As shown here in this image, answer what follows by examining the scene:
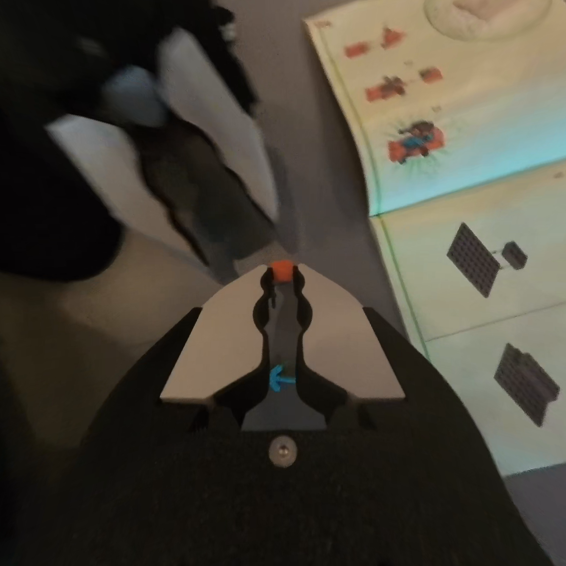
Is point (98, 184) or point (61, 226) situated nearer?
point (98, 184)

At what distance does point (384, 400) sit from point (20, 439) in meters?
0.294

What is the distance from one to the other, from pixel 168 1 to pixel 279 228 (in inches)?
5.05

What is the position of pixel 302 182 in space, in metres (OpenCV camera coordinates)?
(0.016, -0.083, 0.198)

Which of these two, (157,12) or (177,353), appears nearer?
(177,353)

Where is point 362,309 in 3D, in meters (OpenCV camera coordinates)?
(0.031, 0.010, 0.094)

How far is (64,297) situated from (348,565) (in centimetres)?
26.2

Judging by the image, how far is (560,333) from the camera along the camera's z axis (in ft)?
0.551

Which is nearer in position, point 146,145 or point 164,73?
point 164,73

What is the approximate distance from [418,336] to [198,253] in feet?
0.538

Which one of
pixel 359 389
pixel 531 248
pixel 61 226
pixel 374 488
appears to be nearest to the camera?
pixel 374 488

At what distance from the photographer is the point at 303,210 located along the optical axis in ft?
0.640

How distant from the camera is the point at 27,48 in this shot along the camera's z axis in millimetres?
94

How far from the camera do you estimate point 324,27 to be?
0.668 ft

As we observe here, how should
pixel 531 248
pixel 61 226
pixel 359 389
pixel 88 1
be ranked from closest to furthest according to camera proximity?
pixel 359 389 < pixel 88 1 < pixel 531 248 < pixel 61 226

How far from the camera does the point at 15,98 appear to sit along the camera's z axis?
0.102 meters

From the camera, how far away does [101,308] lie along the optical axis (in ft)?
0.664

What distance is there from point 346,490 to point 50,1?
18.2cm

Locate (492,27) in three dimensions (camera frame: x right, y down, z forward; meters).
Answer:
(0.155, -0.189, 0.177)

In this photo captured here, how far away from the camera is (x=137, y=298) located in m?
0.201

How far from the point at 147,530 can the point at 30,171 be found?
0.283 meters

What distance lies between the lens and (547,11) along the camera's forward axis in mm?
173

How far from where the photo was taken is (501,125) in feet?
0.533
